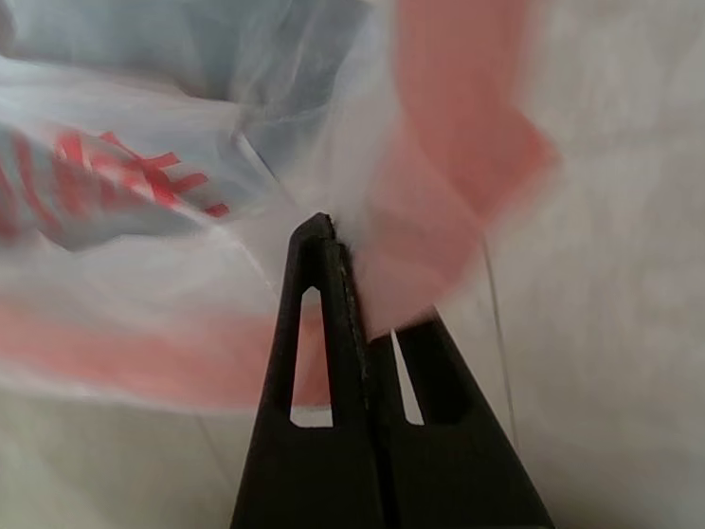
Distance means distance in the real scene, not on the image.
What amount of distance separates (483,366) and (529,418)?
0.07 metres

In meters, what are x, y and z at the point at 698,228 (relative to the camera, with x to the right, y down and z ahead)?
(0.233, -0.024, 0.433)

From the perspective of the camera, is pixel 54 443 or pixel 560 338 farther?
pixel 54 443

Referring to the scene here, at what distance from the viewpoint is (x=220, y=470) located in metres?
0.64

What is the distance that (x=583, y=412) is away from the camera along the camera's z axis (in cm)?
53.6

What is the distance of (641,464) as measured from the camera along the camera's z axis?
21.87 inches

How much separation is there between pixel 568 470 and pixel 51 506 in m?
0.62

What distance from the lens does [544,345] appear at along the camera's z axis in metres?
0.51

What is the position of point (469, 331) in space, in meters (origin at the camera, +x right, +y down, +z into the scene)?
(0.094, 0.054, 0.509)

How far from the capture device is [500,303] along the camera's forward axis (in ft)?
1.60

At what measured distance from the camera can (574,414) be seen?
539mm

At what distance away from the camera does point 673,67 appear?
38.0 cm

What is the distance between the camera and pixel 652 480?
56.2 cm

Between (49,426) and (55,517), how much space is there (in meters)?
0.18

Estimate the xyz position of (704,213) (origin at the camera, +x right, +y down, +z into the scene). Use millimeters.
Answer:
(233, -34, 426)

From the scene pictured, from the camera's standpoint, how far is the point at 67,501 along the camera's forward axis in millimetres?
737

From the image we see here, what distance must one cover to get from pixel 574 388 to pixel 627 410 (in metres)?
0.05

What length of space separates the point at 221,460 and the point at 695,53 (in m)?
0.54
